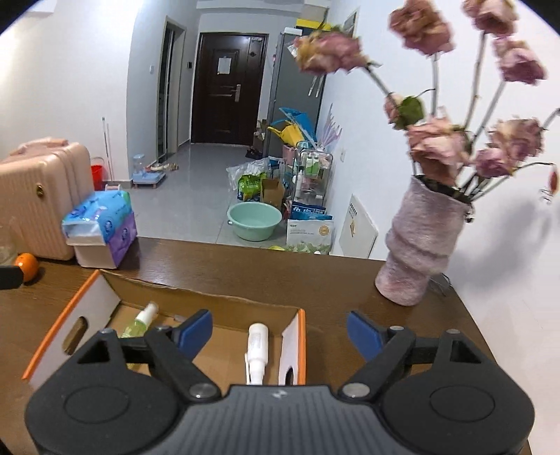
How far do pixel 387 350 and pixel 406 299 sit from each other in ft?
1.431

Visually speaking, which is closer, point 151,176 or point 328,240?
point 328,240

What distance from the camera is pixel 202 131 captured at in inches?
161.32

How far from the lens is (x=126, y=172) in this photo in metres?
2.295

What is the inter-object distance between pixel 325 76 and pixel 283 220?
5.452 ft

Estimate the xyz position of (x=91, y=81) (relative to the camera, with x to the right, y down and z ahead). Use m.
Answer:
(-1.907, -1.719, 1.641)

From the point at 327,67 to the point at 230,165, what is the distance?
11.237 ft

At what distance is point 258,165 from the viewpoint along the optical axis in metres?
2.522

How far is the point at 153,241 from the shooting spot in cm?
53.0

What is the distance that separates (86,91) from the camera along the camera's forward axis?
66.57 inches

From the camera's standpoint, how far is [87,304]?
0.984ft

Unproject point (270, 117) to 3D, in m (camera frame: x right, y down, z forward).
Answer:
(-0.114, -1.455, 2.545)

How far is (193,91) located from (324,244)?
3.797 metres

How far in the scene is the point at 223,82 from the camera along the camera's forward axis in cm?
362.1

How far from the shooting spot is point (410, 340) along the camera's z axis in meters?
0.081

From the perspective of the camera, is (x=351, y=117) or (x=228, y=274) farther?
(x=351, y=117)

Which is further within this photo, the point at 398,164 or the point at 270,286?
the point at 398,164
